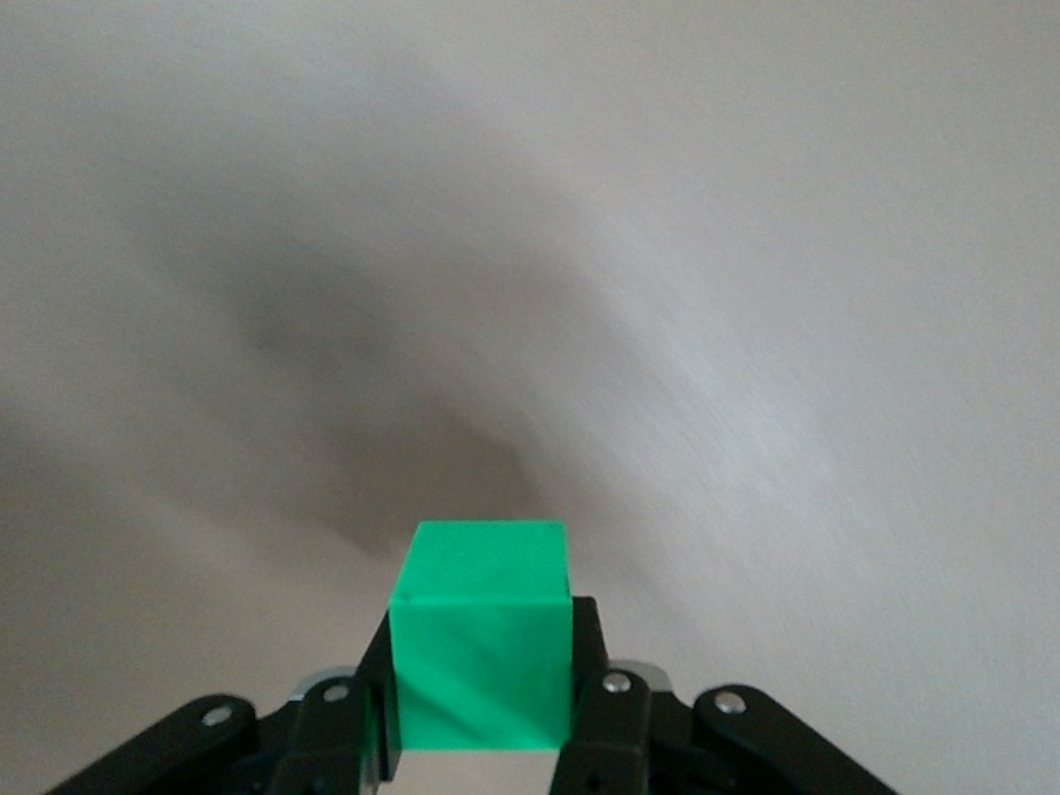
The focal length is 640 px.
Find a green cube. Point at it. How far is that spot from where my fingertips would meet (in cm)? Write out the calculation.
Where the fingertips would meet: pixel (491, 633), depth ~ 16.4 cm
Green cube: pixel (481, 603), depth ~ 12.3 cm
Forward = object depth - fingertip depth = 12.3 - 16.4 = -4.1 cm
Right of the fingertips ~ 0.1 cm
Down from the fingertips ~ -2.1 cm
Straight-line distance = sqrt(forward**2 + right**2 + down**2) = sqrt((-4.1)**2 + 0.1**2 + (-2.1)**2) = 4.6 cm
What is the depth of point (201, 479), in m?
0.198
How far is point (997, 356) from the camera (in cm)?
18.7
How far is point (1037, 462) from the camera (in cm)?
19.1
